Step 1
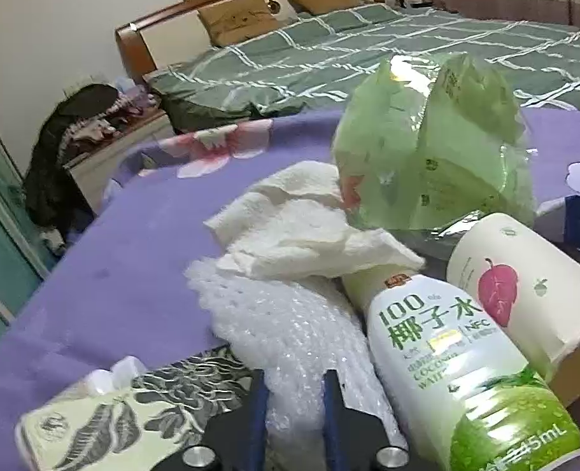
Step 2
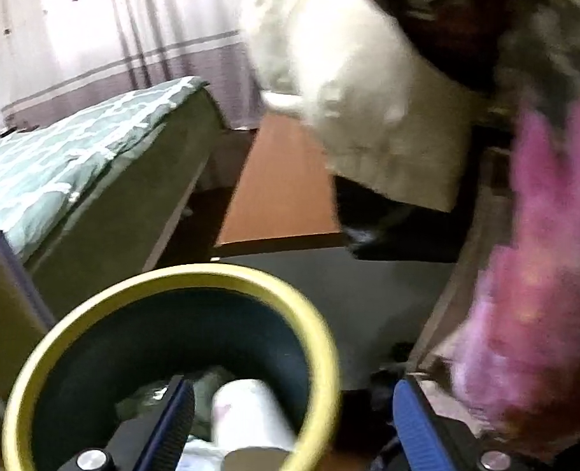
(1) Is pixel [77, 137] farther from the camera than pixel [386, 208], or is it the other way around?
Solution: pixel [77, 137]
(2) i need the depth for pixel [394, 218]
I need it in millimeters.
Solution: 332
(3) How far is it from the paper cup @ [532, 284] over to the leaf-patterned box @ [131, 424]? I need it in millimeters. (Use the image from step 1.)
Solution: 154
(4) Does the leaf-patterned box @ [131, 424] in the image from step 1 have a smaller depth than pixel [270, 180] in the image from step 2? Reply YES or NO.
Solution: YES.
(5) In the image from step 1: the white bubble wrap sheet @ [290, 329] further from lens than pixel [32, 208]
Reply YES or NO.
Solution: NO.
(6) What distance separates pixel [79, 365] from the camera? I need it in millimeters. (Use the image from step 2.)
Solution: 275
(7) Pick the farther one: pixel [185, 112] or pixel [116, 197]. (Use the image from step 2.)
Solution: pixel [185, 112]
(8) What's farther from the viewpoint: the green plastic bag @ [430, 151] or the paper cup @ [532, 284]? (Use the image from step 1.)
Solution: green plastic bag
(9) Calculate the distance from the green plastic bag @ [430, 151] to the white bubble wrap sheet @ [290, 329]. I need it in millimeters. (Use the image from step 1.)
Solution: 127
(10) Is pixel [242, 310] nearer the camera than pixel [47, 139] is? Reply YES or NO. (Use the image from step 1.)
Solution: YES.
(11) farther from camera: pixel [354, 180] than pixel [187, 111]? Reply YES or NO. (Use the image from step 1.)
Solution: NO.
